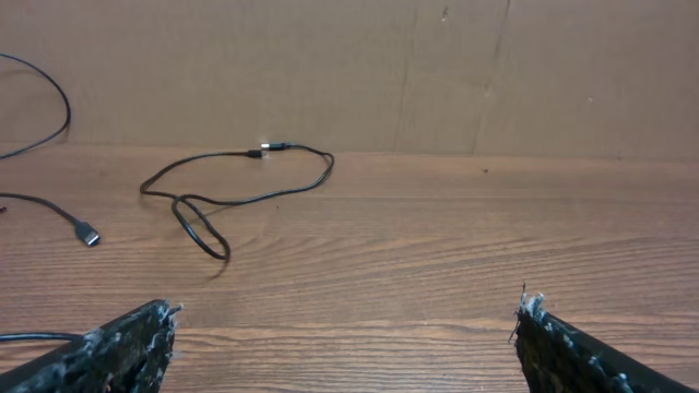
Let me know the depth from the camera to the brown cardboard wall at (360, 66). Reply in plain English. Around 564 mm.
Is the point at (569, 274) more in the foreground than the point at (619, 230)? Yes.
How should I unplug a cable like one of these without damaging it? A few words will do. Grip the connector, not the cord.
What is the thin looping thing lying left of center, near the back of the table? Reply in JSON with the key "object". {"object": "black cable"}
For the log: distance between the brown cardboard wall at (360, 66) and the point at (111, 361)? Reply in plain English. Best guess: 553 mm.
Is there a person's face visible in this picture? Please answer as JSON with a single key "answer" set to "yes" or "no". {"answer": "no"}
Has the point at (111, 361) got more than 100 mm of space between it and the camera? No.
